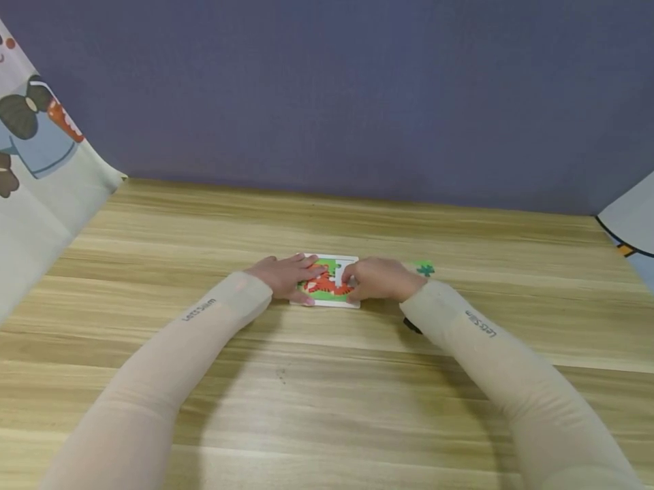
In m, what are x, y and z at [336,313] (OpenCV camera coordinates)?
(0.014, 0.116, 0.481)

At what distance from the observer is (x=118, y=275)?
0.49 meters

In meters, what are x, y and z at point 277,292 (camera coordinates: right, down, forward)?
(-0.068, 0.073, 0.439)

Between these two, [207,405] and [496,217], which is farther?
[496,217]

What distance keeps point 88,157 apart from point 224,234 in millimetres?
292

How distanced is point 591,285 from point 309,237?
1.598 ft

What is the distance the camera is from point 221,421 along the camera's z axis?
1.205 ft

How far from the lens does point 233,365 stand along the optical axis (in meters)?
0.41

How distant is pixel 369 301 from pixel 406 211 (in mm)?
245

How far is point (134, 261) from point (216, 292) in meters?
0.24

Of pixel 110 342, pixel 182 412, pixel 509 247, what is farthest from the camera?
pixel 509 247

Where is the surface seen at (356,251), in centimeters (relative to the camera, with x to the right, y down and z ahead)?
(5.2, 1.3, 56.9)

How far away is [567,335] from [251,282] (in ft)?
1.53

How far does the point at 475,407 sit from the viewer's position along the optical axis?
40.1 centimetres

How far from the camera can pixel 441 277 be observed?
54.4 centimetres

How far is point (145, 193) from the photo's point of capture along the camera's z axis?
63.8 centimetres

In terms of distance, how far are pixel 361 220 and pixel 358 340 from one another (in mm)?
263

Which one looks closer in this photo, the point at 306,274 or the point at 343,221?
the point at 306,274

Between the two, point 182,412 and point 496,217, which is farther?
point 496,217

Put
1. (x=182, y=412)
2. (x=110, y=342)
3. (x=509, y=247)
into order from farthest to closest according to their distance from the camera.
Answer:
1. (x=509, y=247)
2. (x=110, y=342)
3. (x=182, y=412)

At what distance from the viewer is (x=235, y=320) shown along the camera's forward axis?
0.36 m

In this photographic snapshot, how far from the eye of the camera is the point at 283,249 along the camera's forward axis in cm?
56.3

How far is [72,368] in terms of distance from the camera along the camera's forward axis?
0.40 metres
